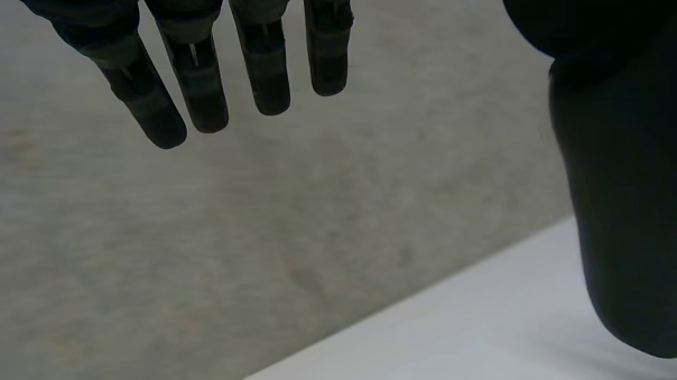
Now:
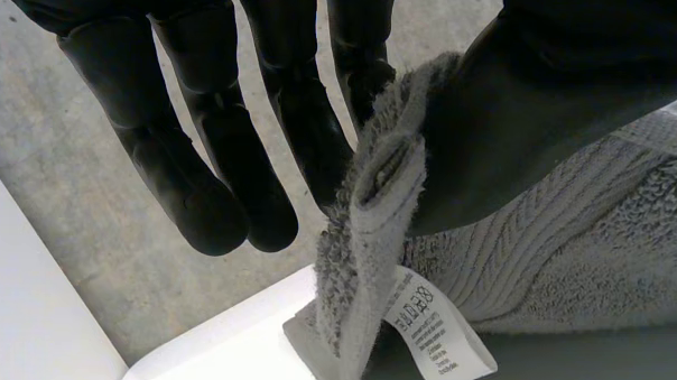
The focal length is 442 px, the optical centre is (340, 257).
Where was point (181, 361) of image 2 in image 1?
out of view
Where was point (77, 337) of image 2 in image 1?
out of view
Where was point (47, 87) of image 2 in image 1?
out of view
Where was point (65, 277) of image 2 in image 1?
out of view
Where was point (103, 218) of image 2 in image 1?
out of view
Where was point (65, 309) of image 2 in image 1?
out of view
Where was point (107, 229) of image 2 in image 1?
out of view
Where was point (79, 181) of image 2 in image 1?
out of view
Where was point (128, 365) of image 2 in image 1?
out of view
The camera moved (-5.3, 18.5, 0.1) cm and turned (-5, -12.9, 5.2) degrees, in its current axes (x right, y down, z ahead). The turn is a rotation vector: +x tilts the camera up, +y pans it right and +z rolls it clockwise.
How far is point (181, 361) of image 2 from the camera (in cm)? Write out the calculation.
Match in image 1: out of view, so can't triangulate
Depth: about 52.8 cm
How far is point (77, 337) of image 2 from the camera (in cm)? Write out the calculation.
Match in image 1: out of view, so can't triangulate
Depth: about 55.1 cm
